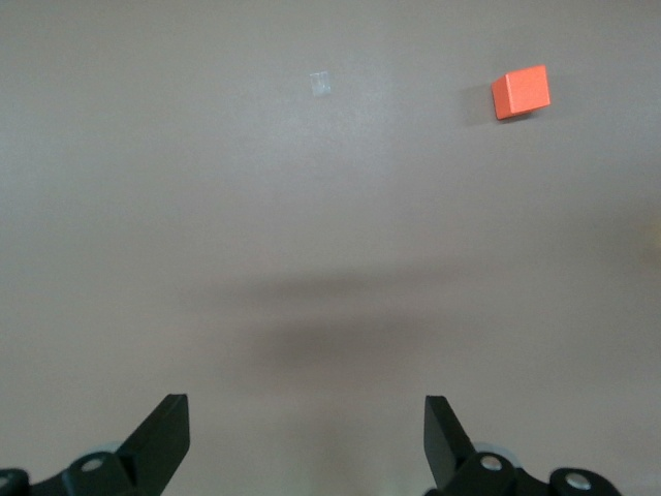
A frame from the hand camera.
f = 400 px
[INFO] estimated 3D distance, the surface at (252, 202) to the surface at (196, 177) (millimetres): 84
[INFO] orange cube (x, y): (520, 92)
